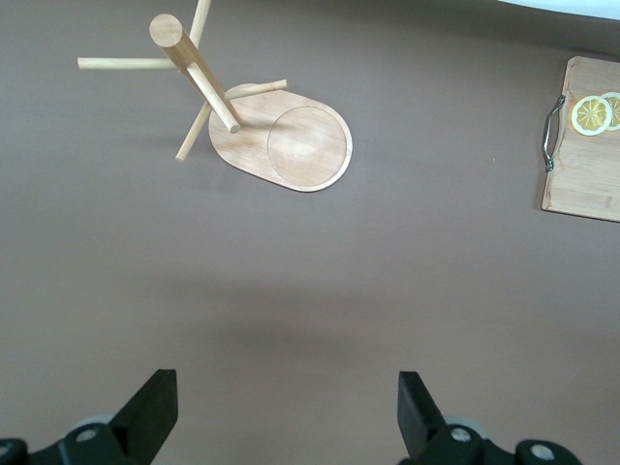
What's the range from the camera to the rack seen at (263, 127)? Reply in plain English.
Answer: It's 0.560 m away.
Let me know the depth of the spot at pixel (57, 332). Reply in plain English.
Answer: It's about 0.579 m away.
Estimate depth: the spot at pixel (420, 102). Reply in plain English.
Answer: It's about 0.574 m away.
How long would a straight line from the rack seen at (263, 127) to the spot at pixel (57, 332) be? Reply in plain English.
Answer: approx 0.450 m
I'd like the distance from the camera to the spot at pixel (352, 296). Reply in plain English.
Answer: Looks like 0.594 m.
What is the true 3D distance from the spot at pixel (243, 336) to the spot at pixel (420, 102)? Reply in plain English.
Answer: 0.457 m
